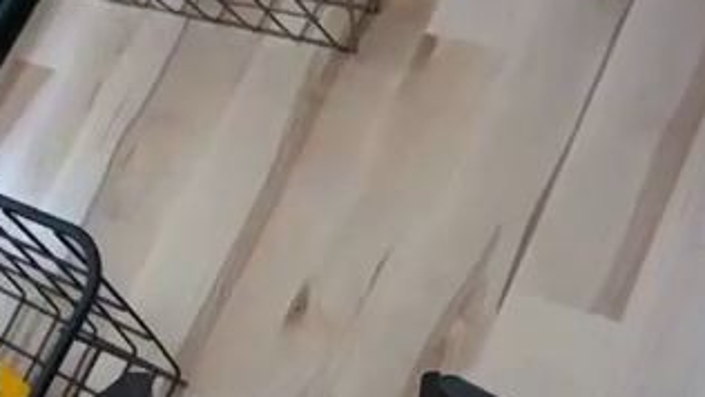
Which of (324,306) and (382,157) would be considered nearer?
(324,306)

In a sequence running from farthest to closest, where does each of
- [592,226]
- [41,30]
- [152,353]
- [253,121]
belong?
[41,30] > [253,121] > [152,353] > [592,226]

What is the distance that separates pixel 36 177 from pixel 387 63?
0.709ft

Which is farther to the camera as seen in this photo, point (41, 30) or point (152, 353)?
point (41, 30)

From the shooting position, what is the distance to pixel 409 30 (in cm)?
39.2

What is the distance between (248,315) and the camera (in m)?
0.344

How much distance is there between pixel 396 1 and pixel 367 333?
0.181 m

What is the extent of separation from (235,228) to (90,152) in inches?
4.50

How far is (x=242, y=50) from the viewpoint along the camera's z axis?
0.417m

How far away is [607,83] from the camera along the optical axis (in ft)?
1.153

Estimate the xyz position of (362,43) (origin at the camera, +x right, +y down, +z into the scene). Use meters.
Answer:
(0.003, -0.080, 0.396)

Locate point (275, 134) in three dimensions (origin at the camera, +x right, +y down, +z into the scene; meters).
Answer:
(-0.042, -0.033, 0.386)

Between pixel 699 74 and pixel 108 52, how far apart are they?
1.042 ft

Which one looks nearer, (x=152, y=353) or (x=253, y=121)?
(x=152, y=353)

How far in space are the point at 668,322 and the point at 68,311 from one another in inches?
11.16

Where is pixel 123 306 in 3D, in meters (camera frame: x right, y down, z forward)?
(-0.097, 0.045, 0.294)

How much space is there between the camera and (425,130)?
364 mm

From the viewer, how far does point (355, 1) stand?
0.409 m

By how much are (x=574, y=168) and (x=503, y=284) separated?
6.0cm

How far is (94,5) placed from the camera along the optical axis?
46.7 cm

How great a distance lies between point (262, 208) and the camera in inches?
14.50

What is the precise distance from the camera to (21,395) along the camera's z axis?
32.3 centimetres

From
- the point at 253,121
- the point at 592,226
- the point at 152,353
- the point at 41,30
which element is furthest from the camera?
the point at 41,30
